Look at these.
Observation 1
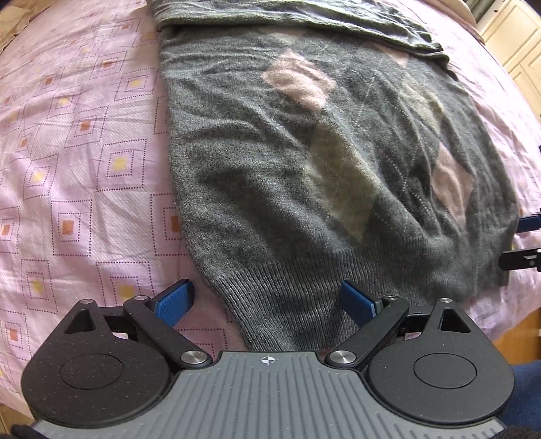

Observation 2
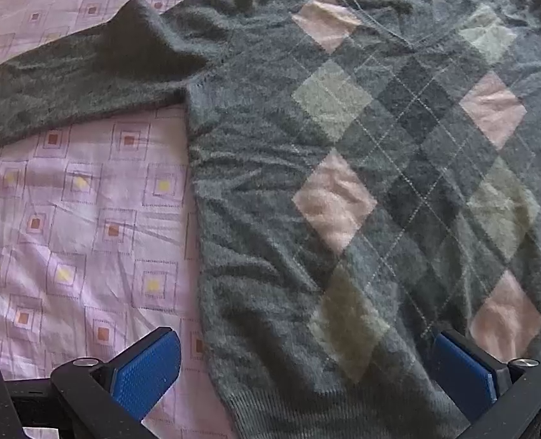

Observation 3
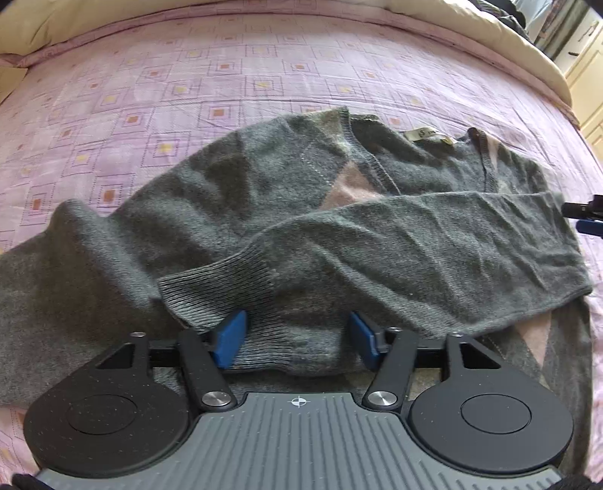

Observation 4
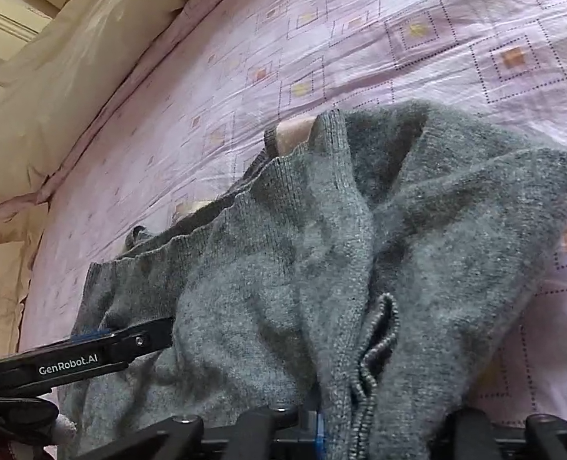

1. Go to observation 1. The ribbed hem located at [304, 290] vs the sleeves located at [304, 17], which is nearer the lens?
The ribbed hem.
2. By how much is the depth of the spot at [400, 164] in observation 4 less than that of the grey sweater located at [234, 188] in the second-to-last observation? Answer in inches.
1.4 inches.
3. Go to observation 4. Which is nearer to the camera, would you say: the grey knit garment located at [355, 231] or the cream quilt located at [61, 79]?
The grey knit garment.
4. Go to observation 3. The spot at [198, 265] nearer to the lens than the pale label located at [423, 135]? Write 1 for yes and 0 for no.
1
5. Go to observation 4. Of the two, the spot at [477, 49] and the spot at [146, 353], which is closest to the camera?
The spot at [477, 49].
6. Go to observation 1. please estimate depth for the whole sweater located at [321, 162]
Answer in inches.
Approximately 6.1 inches.
